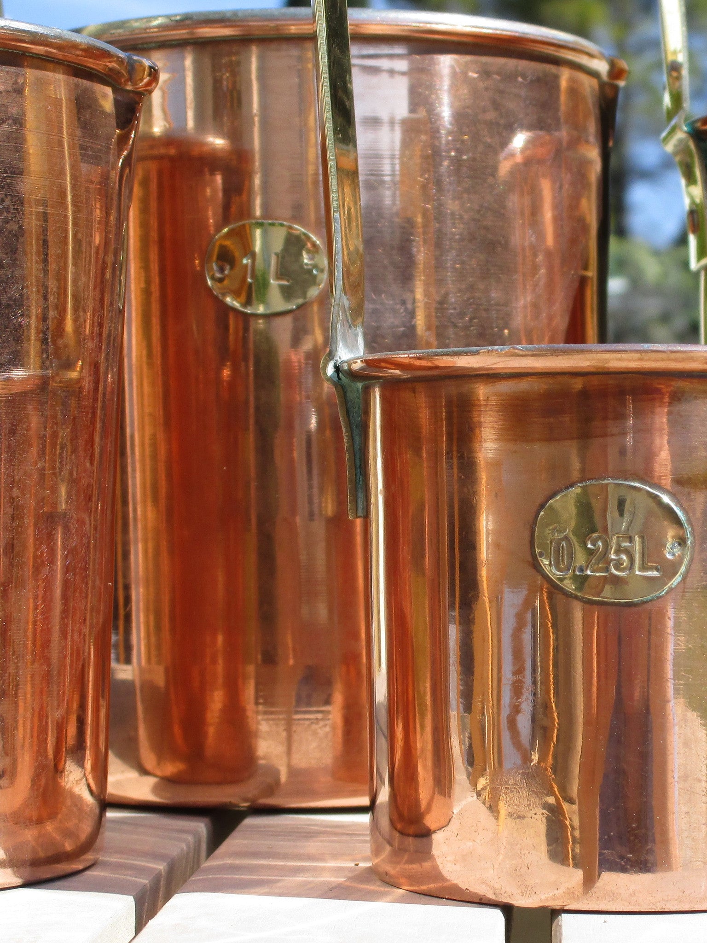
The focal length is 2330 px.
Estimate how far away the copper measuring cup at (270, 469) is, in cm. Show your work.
Opposite edges: (355, 9), (355, 804)
True span ≈ 13.3 cm
Apparent span = 804 − 9 = 795 px
Depth = focal length × true span ÷ apparent span = 2330 × 13.3 ÷ 795 = 39.0 cm
